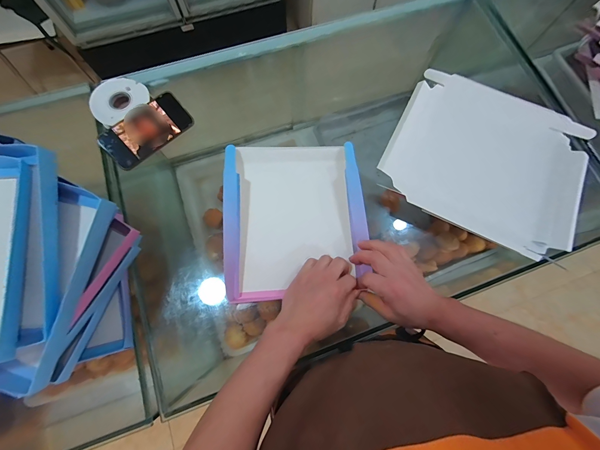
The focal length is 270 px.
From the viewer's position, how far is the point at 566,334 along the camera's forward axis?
1399 millimetres

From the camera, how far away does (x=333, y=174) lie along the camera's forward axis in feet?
1.653

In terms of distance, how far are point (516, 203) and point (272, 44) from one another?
59.5cm

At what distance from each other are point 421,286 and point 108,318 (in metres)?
0.493

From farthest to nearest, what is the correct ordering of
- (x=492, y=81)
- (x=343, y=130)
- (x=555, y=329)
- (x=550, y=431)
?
(x=555, y=329) → (x=343, y=130) → (x=492, y=81) → (x=550, y=431)

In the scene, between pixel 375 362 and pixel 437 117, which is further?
pixel 437 117

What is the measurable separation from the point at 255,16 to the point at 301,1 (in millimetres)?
330

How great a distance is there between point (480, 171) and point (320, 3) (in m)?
1.617

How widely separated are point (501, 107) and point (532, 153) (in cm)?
11.2

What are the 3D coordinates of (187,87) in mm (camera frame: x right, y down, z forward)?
(-559, -681, 1321)

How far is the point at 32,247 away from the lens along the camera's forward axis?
1.049 feet

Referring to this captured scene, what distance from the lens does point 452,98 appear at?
536 millimetres

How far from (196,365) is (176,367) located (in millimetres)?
51

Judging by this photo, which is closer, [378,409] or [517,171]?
[378,409]

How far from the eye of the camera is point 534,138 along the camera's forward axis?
531 mm

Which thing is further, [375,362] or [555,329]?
[555,329]

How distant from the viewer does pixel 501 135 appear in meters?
0.532

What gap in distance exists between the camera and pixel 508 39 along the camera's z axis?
60.9 centimetres

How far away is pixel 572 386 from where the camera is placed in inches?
12.44

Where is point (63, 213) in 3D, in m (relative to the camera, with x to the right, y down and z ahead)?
(-0.305, -0.015, 0.344)

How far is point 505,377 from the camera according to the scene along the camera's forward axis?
258 mm

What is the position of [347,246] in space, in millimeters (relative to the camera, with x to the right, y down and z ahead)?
(84, 38, 471)

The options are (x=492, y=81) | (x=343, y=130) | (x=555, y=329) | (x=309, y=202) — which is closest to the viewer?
(x=309, y=202)
